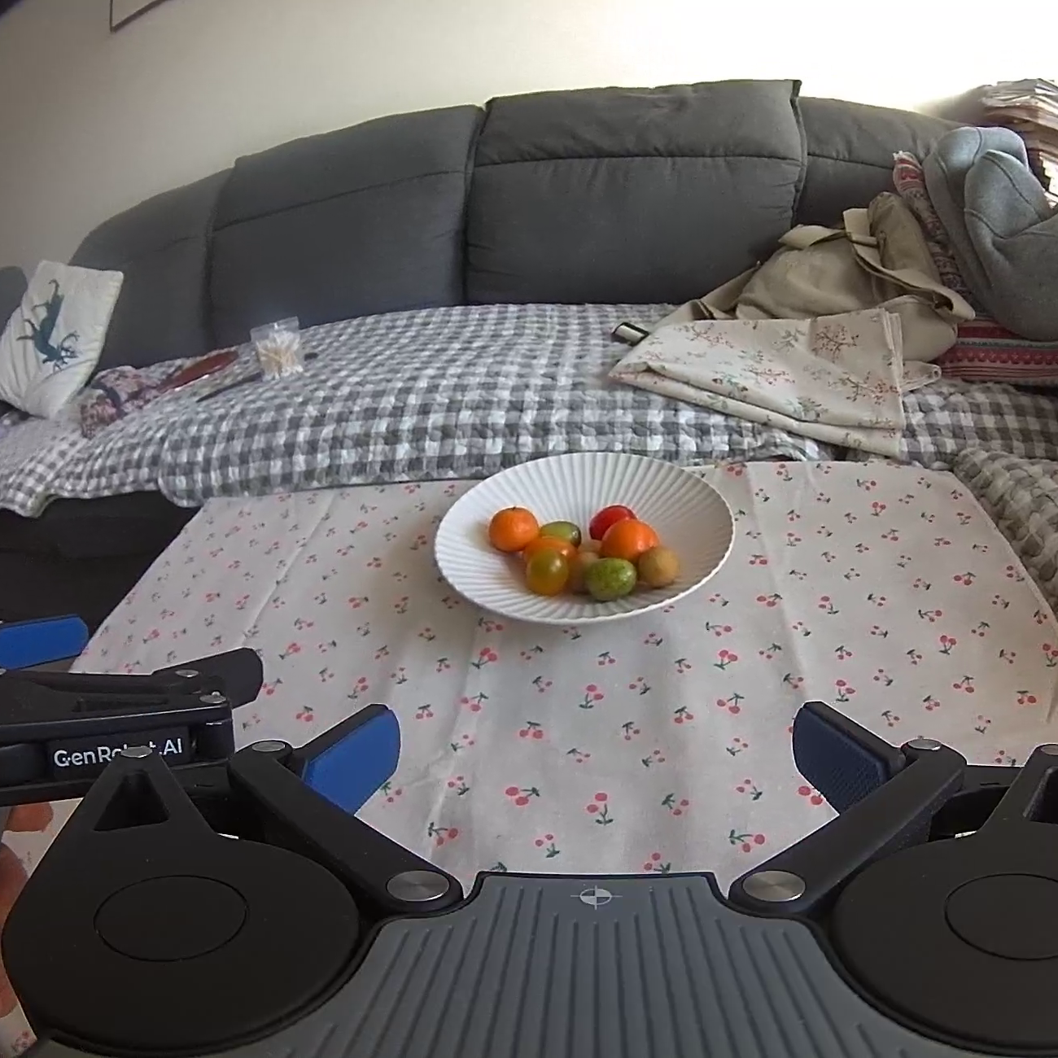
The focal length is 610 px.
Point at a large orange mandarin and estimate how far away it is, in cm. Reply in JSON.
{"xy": [626, 538], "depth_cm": 40.2}
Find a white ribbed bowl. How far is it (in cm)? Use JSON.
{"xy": [571, 487], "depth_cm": 50.1}
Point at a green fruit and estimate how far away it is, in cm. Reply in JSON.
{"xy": [612, 578], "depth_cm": 37.9}
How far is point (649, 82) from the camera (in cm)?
93.6
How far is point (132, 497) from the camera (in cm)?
61.1
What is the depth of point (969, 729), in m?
0.298
